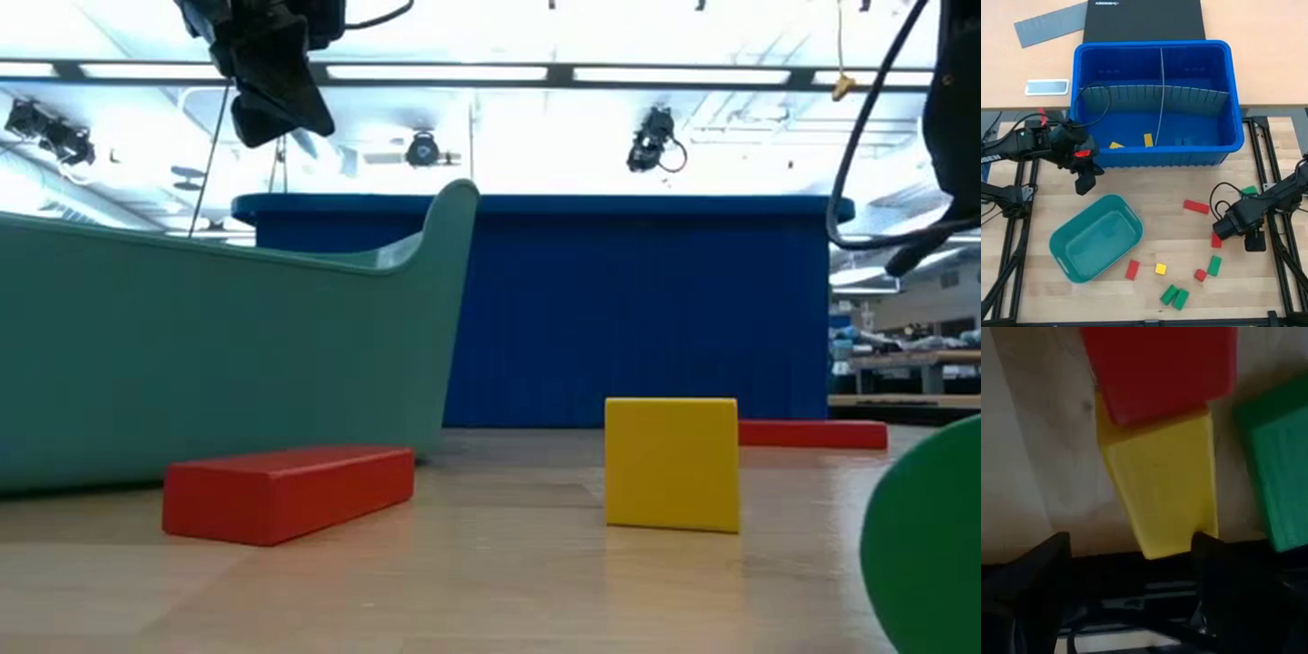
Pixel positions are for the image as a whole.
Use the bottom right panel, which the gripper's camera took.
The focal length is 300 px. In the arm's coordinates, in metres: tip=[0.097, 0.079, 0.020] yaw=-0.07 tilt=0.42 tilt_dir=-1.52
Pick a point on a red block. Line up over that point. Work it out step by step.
Red block: pixel (1160, 368)
Going straight down, the gripper lands at: (1131, 541)
Gap right in the picture ≈ 0.002 m
Gap up in the picture ≈ 0.064 m
Picture right, in the arm's axes = (cos(yaw), sin(yaw)) = (cos(-0.07), sin(-0.07)) = (0.998, -0.070)
Picture up, in the arm's axes = (-sin(yaw), cos(yaw)) = (0.070, 0.998)
Move = gap right * picture right + gap up * picture up = 0.002 * (0.998, -0.070) + 0.064 * (0.070, 0.998) = (0.006, 0.064) m
New position = tip + move = (0.097, 0.079) + (0.006, 0.064) = (0.103, 0.143) m
Length of the move = sqrt(0.006^2 + 0.064^2) = 0.064 m
Lined up already (within 0.02 m)? 0.064 >= 0.02, so no
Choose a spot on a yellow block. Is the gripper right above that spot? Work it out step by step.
Yellow block: pixel (1160, 482)
Going straight down, the gripper lands at: (1131, 541)
Gap right in the picture ≈ 0.007 m
Gap up in the picture ≈ 0.031 m
Picture right, in the arm's axes = (cos(yaw), sin(yaw)) = (cos(-0.07), sin(-0.07)) = (0.998, -0.070)
Picture up, in the arm's axes = (-sin(yaw), cos(yaw)) = (0.070, 0.998)
Move = gap right * picture right + gap up * picture up = 0.007 * (0.998, -0.070) + 0.031 * (0.070, 0.998) = (0.009, 0.030) m
New position = tip + move = (0.097, 0.079) + (0.009, 0.030) = (0.106, 0.109) m
Length of the move = sqrt(0.009^2 + 0.030^2) = 0.031 m
Lined up (within 0.02 m)? 0.031 >= 0.02, so no
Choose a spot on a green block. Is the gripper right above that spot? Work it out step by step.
Green block: pixel (1287, 455)
Going straight down, the gripper lands at: (1131, 541)
Gap right in the picture ≈ 0.054 m
Gap up in the picture ≈ 0.028 m
Picture right, in the arm's axes = (cos(yaw), sin(yaw)) = (cos(-0.07), sin(-0.07)) = (0.998, -0.070)
Picture up, in the arm's axes = (-sin(yaw), cos(yaw)) = (0.070, 0.998)
Move = gap right * picture right + gap up * picture up = 0.054 * (0.998, -0.070) + 0.028 * (0.070, 0.998) = (0.056, 0.024) m
New position = tip + move = (0.097, 0.079) + (0.056, 0.024) = (0.153, 0.103) m
Length of the move = sqrt(0.056^2 + 0.024^2) = 0.061 m
Lined up (within 0.02 m)? 0.061 >= 0.02, so no
